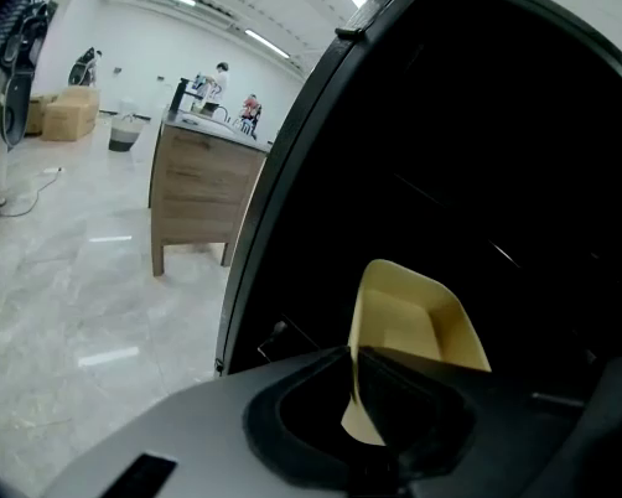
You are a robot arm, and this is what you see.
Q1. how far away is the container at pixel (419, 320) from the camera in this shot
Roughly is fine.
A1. Somewhere near 158 mm.

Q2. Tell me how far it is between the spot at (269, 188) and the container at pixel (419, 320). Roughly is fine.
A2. roughly 180 mm

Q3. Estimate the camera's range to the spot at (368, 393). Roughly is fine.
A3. Roughly 83 mm from the viewpoint.

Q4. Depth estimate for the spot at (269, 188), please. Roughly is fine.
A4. Around 132 mm.

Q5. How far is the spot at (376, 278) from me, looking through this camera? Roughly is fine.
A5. Roughly 171 mm.

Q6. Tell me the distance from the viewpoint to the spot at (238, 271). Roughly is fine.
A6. It's 169 mm away.

